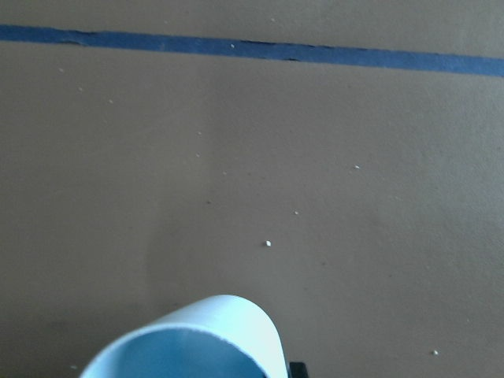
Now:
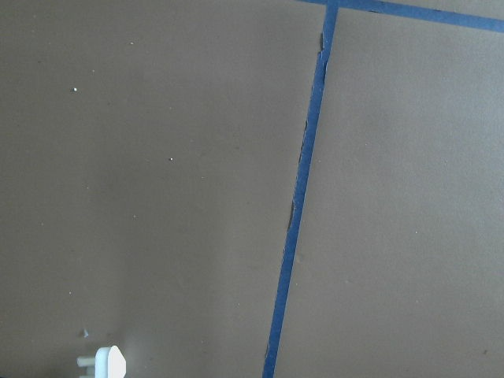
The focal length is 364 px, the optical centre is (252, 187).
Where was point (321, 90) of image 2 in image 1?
out of view
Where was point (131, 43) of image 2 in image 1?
[357, 167]
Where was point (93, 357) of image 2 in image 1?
out of view
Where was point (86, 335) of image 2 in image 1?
out of view
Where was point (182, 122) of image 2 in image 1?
[448, 288]
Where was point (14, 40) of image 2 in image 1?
[169, 171]
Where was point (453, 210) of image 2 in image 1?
out of view
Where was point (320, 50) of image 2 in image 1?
out of view
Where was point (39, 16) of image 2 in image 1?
[209, 134]
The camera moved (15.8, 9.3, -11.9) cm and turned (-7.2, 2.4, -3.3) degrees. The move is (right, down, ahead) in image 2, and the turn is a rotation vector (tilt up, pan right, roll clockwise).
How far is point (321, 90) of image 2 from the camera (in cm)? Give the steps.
Same point in image 1: out of view, so can't triangulate
Depth by eye: about 31.9 cm
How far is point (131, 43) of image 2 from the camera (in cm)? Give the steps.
Same point in image 1: (357, 167)
Lens distortion: small
Without the rotation = (357, 167) rotated by (7.2, -2.4, 3.3) degrees = (344, 127)
Shift in x = 344 - 131 = 213 px
Pixels from centre = 344 - 252 = 92 px
Depth = (focal length * move right - pixels from centre * move ahead) / shift = (364 * 15.8 - 92 * (-11.9)) / 213 = (5751.2 - (-1094.8)) / 213 = 6846 / 213 = 32.1 cm
